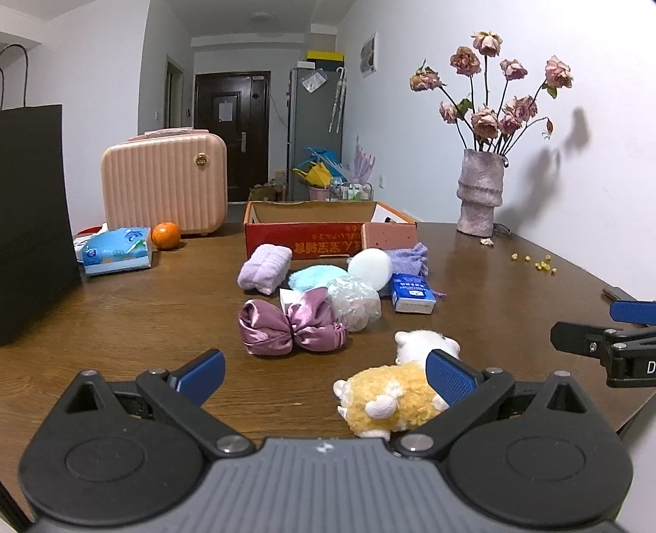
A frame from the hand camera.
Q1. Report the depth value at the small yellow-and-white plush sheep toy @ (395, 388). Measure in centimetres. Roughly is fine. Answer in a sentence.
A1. The depth is 21 centimeters.

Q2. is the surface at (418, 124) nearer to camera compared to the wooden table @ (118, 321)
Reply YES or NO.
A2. NO

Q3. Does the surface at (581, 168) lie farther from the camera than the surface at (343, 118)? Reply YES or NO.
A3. NO

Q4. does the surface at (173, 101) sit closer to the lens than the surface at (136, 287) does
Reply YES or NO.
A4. NO

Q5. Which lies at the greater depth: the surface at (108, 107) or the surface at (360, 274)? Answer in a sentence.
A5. The surface at (108, 107) is deeper.

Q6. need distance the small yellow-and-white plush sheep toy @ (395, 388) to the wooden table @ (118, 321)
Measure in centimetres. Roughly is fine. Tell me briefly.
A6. Somewhere around 35 centimeters.

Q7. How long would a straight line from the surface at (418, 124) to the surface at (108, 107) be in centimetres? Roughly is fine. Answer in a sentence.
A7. It's about 260 centimeters.

